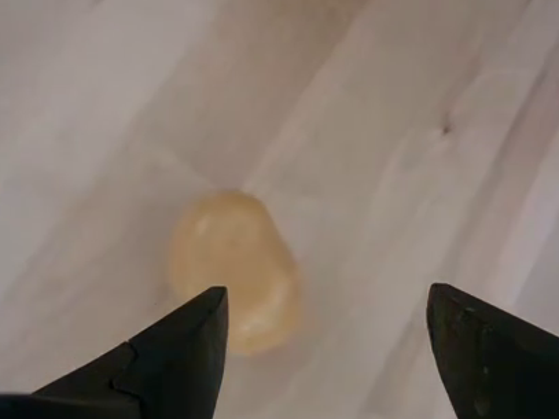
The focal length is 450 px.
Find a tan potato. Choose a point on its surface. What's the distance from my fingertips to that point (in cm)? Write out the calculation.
Where the fingertips would meet: pixel (318, 306), depth ≈ 11.0 cm
Tan potato: pixel (228, 250), depth ≈ 14.0 cm
Ahead = object depth - fingertip depth = 14.0 - 11.0 = 3.0 cm
Right of the fingertips ≈ -2.5 cm
Down from the fingertips ≈ -1.2 cm
Distance = sqrt(ahead^2 + right^2 + down^2) = sqrt(3.0^2 + (-2.5)^2 + (-1.2)^2) = 4.1 cm
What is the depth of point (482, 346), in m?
0.081
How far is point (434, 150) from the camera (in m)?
0.206
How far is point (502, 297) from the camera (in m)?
0.216
